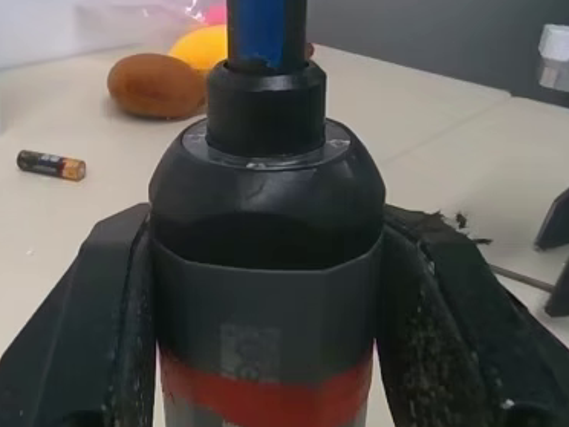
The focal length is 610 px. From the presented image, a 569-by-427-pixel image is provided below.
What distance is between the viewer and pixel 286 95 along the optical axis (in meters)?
0.076

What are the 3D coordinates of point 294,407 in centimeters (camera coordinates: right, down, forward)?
(0.1, 2.6, 8.5)

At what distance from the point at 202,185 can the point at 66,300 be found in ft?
0.072

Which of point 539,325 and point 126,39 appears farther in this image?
point 126,39

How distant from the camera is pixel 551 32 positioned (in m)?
0.260

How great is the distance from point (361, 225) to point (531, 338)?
2.3 centimetres

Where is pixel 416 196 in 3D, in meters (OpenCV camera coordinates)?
(0.086, -0.012, 0.412)

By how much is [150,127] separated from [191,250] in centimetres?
43.0

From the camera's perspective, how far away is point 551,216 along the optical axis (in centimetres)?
33.2

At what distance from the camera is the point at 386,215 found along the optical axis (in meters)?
0.090

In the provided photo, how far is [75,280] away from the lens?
7.2 centimetres

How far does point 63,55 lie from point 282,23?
63.8 centimetres

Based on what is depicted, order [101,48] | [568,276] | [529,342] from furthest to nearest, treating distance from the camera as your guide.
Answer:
1. [101,48]
2. [568,276]
3. [529,342]

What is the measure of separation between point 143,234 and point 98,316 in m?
0.020

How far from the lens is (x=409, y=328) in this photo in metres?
0.081

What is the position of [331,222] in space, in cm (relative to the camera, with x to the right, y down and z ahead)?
(0.6, 0.1, 7.6)

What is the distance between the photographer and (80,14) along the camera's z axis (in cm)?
63.6

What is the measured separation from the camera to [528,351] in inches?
2.69

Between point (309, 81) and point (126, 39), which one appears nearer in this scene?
point (309, 81)

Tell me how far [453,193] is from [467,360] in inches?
14.51

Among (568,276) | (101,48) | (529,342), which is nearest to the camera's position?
(529,342)

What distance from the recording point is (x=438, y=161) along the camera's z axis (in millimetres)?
474
